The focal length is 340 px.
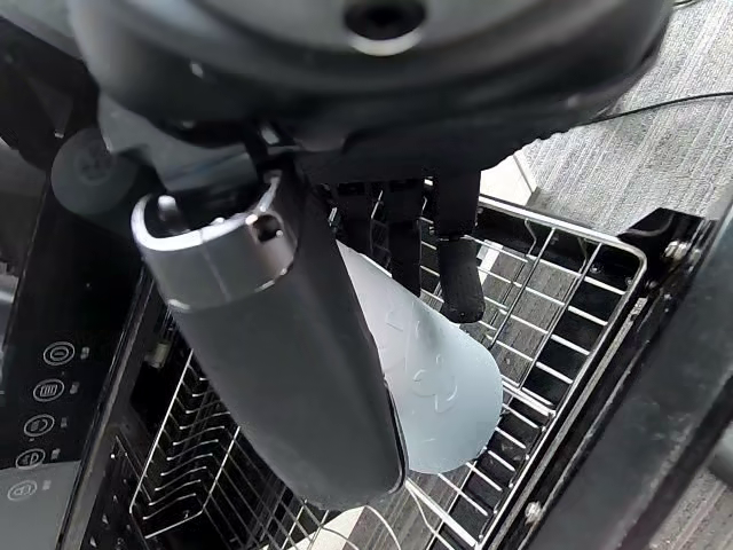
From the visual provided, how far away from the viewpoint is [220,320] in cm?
6.1

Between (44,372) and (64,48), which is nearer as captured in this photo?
(64,48)

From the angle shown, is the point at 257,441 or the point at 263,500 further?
the point at 263,500

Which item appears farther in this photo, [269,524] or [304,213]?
[269,524]

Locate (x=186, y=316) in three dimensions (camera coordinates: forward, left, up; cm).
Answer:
(6.2, 3.2, -0.5)

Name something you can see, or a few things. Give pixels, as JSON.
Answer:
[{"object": "cup", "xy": [442, 377]}]

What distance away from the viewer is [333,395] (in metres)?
0.075

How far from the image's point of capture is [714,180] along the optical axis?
596 mm

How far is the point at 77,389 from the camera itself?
0.693ft

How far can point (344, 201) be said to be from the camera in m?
0.145

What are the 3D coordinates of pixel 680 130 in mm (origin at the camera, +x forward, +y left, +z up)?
(627, -581, 287)

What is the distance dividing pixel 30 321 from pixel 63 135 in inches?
3.71

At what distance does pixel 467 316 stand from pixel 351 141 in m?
0.104

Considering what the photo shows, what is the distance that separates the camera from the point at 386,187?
0.462 ft

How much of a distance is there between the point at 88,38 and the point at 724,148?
0.885m

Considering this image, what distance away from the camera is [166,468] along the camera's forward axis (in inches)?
15.92

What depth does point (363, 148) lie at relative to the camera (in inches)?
2.56

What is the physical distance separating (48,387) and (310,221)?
22.5cm
